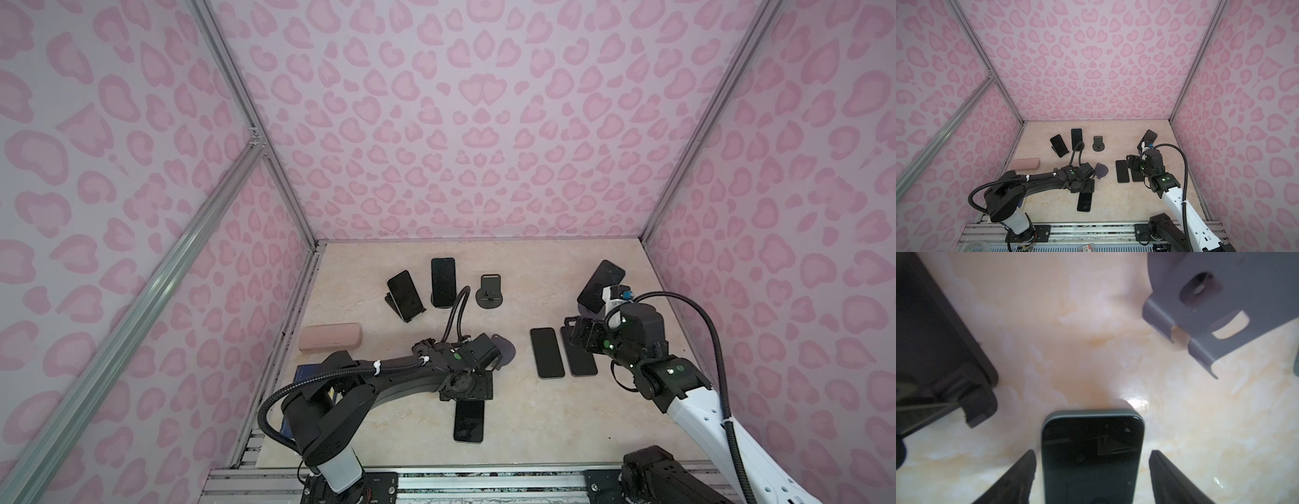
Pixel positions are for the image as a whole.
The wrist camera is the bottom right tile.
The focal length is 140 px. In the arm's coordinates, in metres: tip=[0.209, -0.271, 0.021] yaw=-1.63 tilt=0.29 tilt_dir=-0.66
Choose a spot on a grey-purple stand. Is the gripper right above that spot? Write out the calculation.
Grey-purple stand: at (1223, 306)
Spot straight below the gripper: (1089, 454)
Gap right in the picture ≈ 0.059 m
Gap up in the picture ≈ 0.086 m
Picture right, in the arm's axes = (cos(yaw), sin(yaw)) = (cos(-1.63), sin(-1.63)) = (-0.059, -0.998)
Picture up, in the arm's axes = (-sin(yaw), cos(yaw)) = (0.998, -0.059)
Move = gap right * picture right + gap up * picture up = 0.059 * (-0.059, -0.998) + 0.086 * (0.998, -0.059) = (0.082, -0.064) m
Goal = tip + move = (0.209, -0.271) + (0.082, -0.064) = (0.291, -0.335) m
Distance to move = sqrt(0.082^2 + (-0.064)^2) = 0.104 m
Lined up (within 0.02 m)? 0.104 >= 0.02, so no
